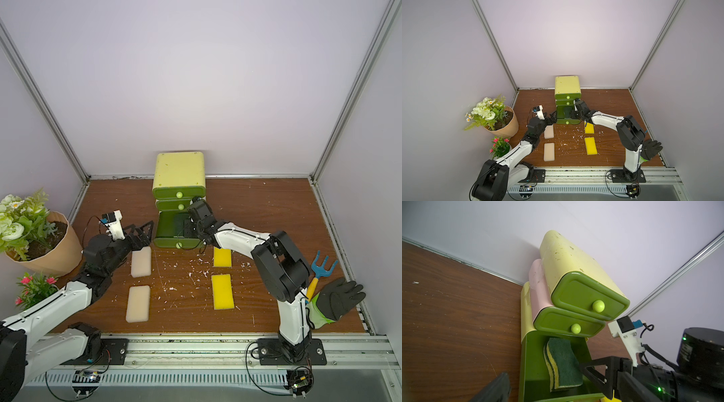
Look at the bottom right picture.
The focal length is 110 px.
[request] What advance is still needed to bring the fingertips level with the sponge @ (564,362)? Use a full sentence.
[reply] The remaining forward travel before the fingers are even with the sponge @ (564,362) is 125 mm.
